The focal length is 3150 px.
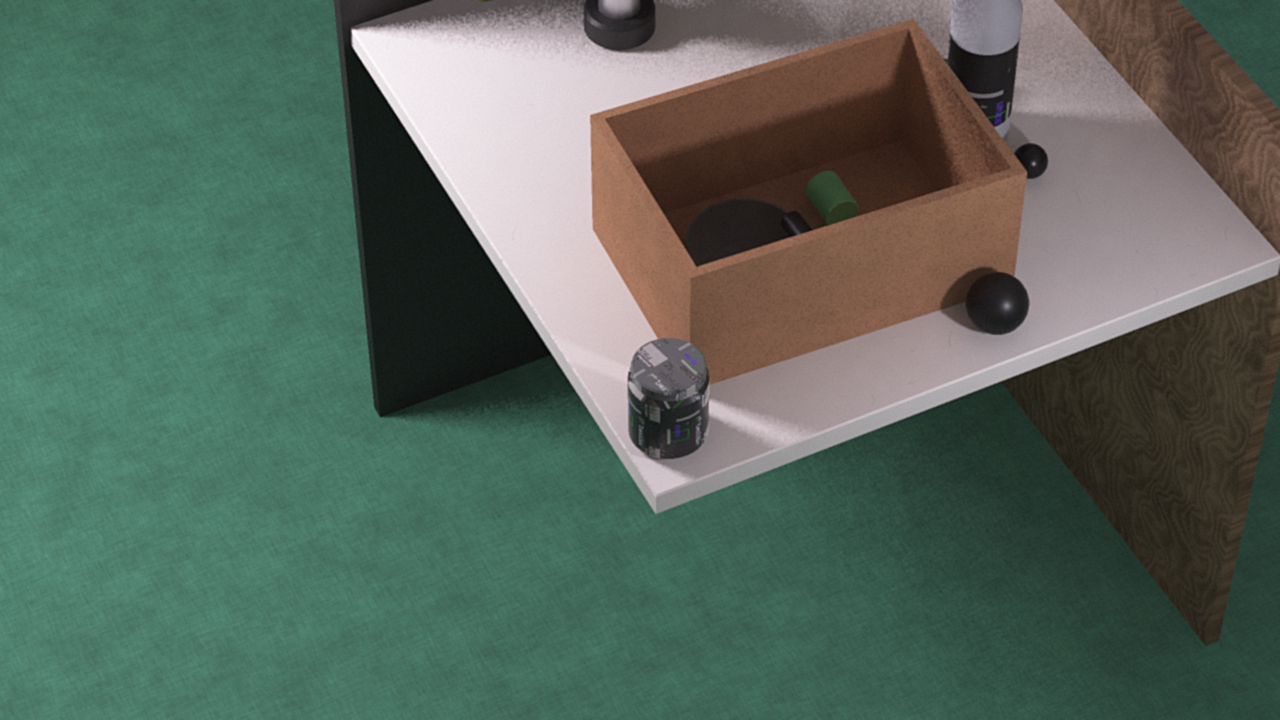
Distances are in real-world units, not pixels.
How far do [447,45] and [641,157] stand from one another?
37.9cm

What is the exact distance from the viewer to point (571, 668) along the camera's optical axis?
152.67 inches

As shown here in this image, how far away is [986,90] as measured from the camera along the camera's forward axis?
11.280 feet

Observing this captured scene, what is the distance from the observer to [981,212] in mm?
3264

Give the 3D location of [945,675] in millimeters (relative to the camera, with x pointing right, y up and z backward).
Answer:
(375, -388, -3868)

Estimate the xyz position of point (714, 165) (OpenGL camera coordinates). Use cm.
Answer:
(8.1, 21.2, -342.6)

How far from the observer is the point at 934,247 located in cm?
327.3

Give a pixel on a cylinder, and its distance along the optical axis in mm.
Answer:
(831, 198), 3408 mm

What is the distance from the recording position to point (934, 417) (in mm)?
4154

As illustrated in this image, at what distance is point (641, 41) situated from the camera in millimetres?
3627

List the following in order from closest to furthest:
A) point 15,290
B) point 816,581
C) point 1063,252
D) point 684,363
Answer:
point 684,363 → point 1063,252 → point 816,581 → point 15,290

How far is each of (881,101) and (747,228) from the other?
21.3 cm

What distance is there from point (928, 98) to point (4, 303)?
1.49 metres

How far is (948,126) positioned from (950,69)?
64mm

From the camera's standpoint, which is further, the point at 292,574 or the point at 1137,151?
the point at 292,574

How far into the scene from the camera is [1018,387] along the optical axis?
415.0 centimetres

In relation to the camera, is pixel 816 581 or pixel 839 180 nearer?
pixel 839 180

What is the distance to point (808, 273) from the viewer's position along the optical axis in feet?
10.56
